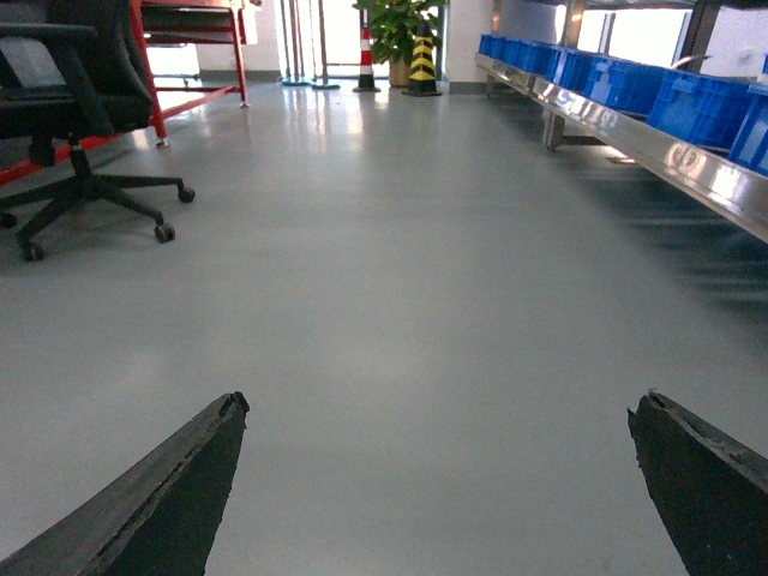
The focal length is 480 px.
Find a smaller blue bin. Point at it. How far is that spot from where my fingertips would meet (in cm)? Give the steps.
Where the fingertips would meet: pixel (435, 408), depth ~ 10.1 cm
Smaller blue bin: pixel (622, 84), depth ~ 156.3 cm
Forward = object depth - fingertip depth = 156.3 - 10.1 = 146.2 cm
Right of the fingertips ~ 74.3 cm
Down from the fingertips ~ -72.6 cm
Distance = sqrt(forward**2 + right**2 + down**2) = sqrt(146.2**2 + 74.3**2 + (-72.6)**2) = 179.3 cm
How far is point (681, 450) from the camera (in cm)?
8.3
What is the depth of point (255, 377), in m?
1.001
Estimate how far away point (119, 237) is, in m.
1.614
